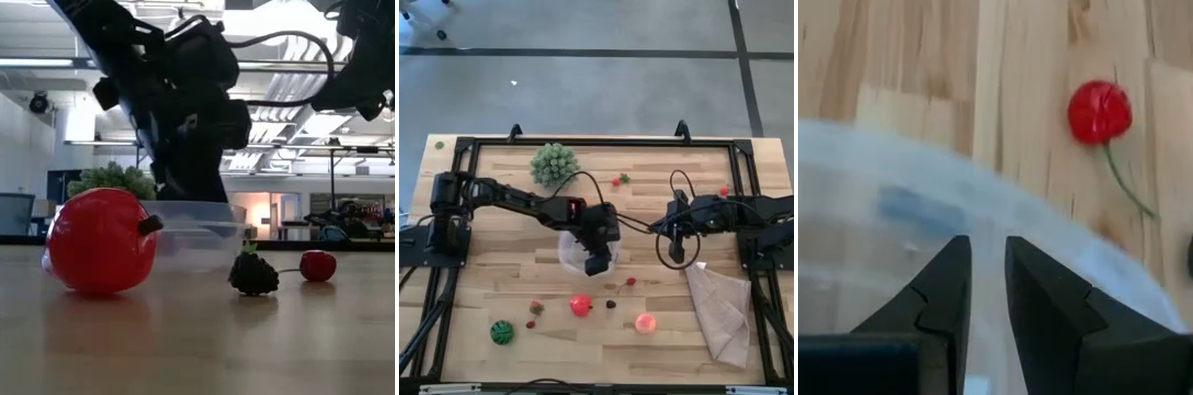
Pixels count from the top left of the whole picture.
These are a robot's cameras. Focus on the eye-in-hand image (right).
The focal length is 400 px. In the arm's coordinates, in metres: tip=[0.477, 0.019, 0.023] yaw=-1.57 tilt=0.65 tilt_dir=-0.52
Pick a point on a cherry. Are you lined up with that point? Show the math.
Cherry: pixel (1101, 112)
Going straight down, the gripper lands at: (956, 259)
Offset right in the image: about 0.059 m
Offset up in the image: about 0.059 m
Image right, in the arm's axes = (cos(yaw), sin(yaw)) = (cos(-1.57), sin(-1.57)) = (0.001, -1.000)
Image up, in the arm's axes = (-sin(yaw), cos(yaw)) = (1.000, 0.001)
Move = offset right * image right + offset up * image up = 0.059 * (0.001, -1.000) + 0.059 * (1.000, 0.001) = (0.059, -0.059) m
Goal = tip + move = (0.477, 0.019) + (0.059, -0.059) = (0.536, -0.040) m
Length of the move = sqrt(0.059^2 + (-0.059)^2) = 0.083 m
Lined up (within 0.02 m)? 0.083 >= 0.02, so no
